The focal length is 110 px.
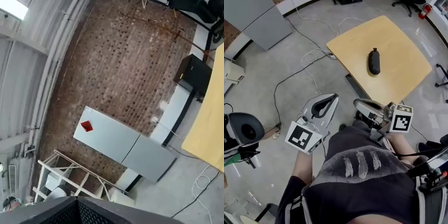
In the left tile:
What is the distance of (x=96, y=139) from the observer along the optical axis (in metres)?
1.516

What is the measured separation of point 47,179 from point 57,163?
608mm

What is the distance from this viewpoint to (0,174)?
125.9 centimetres

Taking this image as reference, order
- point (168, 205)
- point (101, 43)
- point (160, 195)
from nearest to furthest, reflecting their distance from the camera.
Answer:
point (168, 205)
point (160, 195)
point (101, 43)

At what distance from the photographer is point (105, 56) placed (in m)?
2.078

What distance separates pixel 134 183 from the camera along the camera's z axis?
6.843 ft

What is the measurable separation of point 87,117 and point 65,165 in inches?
62.21

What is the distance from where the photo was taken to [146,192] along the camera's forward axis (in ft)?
5.076

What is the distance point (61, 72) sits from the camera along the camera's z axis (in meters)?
2.159

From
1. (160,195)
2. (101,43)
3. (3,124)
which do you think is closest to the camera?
(160,195)

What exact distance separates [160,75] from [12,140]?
3.155 metres

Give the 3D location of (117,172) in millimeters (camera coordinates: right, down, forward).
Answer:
(164, 1264, 2140)

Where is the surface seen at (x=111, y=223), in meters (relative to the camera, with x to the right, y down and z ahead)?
(0.006, 0.078, 0.054)

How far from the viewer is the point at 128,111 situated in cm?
207.4

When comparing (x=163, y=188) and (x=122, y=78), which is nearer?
(x=163, y=188)

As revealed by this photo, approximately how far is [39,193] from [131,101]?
2.809m

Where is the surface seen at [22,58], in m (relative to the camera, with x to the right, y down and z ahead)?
(-1.434, -1.055, 1.474)

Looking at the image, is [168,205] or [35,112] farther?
[35,112]

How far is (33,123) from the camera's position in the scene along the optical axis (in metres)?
1.836

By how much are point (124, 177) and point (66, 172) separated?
125.9 cm

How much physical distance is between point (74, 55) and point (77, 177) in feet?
9.068

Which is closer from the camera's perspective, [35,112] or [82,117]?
[82,117]

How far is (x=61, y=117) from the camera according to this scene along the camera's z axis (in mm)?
2198
